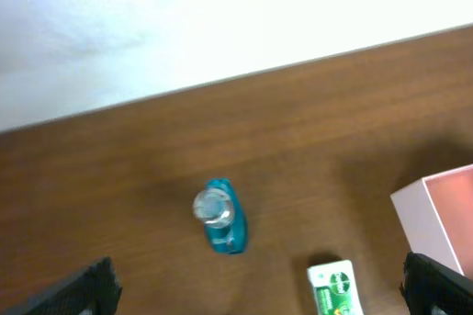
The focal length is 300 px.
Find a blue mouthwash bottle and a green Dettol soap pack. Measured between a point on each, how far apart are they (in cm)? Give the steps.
Blue mouthwash bottle: pixel (217, 206), depth ~ 26.1 cm
Green Dettol soap pack: pixel (331, 275), depth ~ 37.6 cm
Difference across the image ~ 16.3 cm
Depth difference = 37.6 - 26.1 = 11.5 cm
Distance = sqrt(difference across the image**2 + depth difference**2) = sqrt(16.3**2 + 11.5**2) = 19.9 cm
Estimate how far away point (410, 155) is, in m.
0.455
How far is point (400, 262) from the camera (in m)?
0.407
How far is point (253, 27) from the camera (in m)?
0.413
